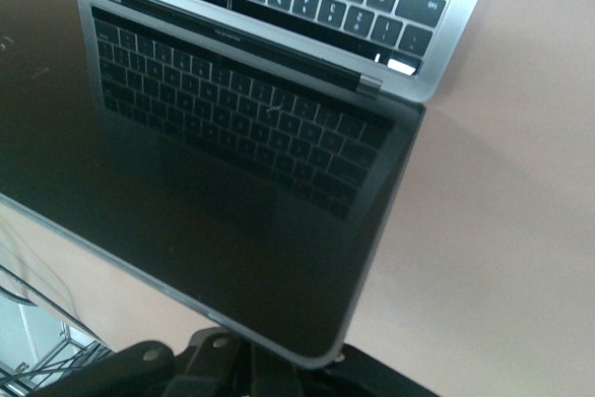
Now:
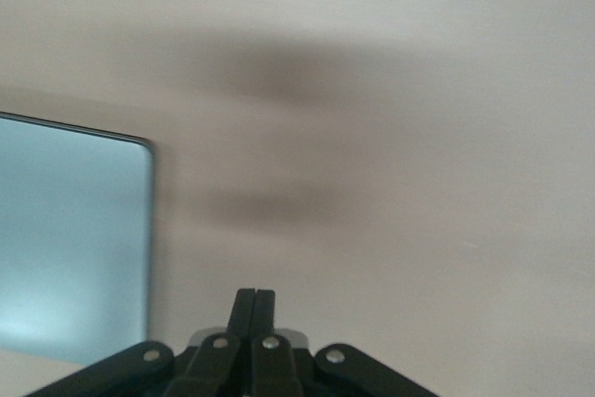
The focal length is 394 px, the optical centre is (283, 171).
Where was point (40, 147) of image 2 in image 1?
out of view
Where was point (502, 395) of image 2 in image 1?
out of view
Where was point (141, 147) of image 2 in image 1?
out of view
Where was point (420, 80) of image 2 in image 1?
out of view
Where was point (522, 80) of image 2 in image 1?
out of view
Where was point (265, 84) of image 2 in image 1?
out of view
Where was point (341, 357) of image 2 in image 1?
on the gripper
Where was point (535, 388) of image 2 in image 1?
out of view
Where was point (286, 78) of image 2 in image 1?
out of view
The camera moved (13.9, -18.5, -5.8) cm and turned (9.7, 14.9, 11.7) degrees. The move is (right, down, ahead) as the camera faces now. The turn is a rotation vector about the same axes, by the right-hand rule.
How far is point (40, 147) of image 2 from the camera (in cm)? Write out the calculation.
In image 1: out of view, so can't triangulate
Depth by eye ≈ 26.5 cm
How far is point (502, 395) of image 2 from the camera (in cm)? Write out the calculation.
In image 1: out of view, so can't triangulate
Depth by eye ≈ 32.2 cm
